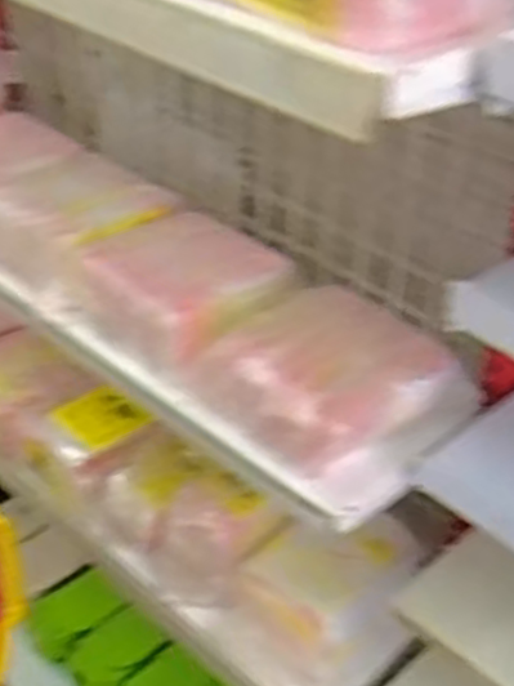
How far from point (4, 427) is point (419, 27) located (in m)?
0.879

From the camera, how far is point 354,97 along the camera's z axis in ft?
1.738

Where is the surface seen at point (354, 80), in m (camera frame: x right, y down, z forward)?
(0.058, -0.153, 0.523)

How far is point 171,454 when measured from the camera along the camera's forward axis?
105.9cm

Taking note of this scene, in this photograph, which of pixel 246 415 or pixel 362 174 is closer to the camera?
pixel 246 415

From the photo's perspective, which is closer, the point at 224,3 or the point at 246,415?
the point at 224,3

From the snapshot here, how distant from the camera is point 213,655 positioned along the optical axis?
3.494 feet

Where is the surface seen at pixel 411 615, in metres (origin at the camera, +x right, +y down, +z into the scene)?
(0.152, 0.268, 0.848)

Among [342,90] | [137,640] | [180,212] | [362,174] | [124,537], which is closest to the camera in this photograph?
[342,90]

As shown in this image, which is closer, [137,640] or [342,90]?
[342,90]

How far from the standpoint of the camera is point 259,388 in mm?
772

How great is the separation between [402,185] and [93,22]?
331 mm

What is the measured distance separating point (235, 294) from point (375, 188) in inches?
7.01

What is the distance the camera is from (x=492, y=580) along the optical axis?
753mm

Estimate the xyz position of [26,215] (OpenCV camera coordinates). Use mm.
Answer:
(-242, -133, 969)

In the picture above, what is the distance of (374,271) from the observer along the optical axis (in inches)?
37.96

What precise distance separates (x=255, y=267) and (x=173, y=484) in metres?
0.301

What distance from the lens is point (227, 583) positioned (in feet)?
3.307

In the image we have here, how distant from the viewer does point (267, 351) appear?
79.2cm

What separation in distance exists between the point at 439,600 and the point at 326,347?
261 mm

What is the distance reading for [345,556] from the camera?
3.409 ft

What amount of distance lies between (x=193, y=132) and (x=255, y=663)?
663mm

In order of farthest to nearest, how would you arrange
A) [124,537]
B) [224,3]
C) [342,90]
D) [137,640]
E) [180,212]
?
1. [137,640]
2. [124,537]
3. [180,212]
4. [224,3]
5. [342,90]
